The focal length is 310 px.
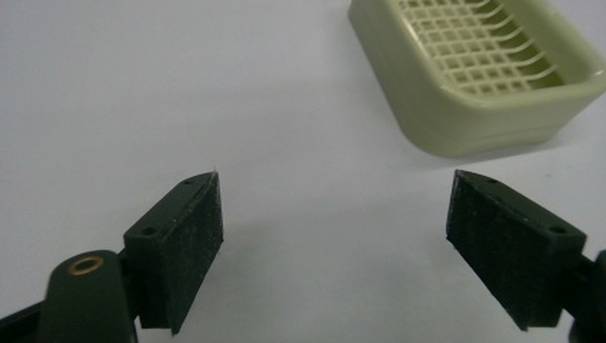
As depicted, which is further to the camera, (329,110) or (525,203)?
(329,110)

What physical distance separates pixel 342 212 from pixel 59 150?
0.405ft

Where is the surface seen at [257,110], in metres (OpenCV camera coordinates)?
(-0.022, -0.030, 0.150)

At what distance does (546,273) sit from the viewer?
0.065 m

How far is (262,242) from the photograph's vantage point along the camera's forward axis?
0.388ft

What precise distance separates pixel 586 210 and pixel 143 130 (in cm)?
20.0

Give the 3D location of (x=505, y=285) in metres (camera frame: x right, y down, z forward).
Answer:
(0.049, 0.027, 0.074)

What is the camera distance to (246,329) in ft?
0.338

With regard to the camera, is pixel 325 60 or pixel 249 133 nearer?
pixel 249 133

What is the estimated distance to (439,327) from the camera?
10.7 cm

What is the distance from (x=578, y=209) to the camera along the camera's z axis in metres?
0.135

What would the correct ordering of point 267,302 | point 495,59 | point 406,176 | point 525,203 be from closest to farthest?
point 525,203 → point 267,302 → point 406,176 → point 495,59

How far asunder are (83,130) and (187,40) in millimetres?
73

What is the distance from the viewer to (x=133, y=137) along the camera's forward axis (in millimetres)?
138

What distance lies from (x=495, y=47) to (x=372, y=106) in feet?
0.236

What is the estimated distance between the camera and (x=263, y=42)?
17.6 cm

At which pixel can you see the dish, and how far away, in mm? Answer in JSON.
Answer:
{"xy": [486, 72], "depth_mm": 150}

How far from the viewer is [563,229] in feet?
0.213
